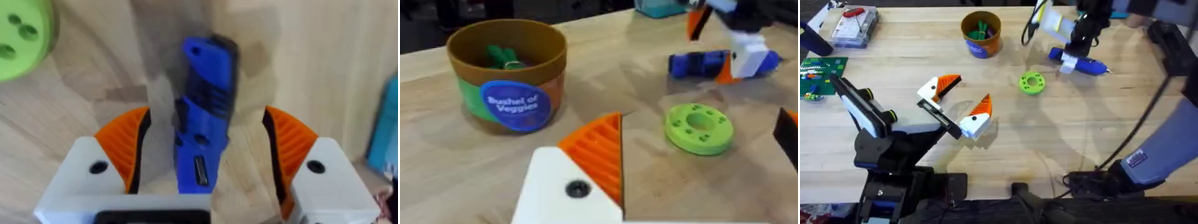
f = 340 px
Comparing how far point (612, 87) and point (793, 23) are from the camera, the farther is point (793, 23).
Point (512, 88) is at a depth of 36.6 cm.
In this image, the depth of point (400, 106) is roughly 45.2 cm.
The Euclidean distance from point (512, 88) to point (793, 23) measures 72.6 cm.
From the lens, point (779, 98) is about 53.3 cm away.
